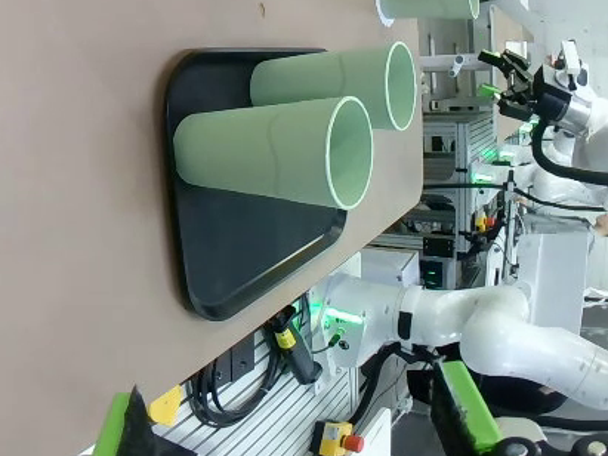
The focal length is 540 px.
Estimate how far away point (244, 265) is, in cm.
56.2
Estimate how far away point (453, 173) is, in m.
2.58
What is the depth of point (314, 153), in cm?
38.0
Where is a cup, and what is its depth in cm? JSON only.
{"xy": [379, 76], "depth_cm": 47.0}
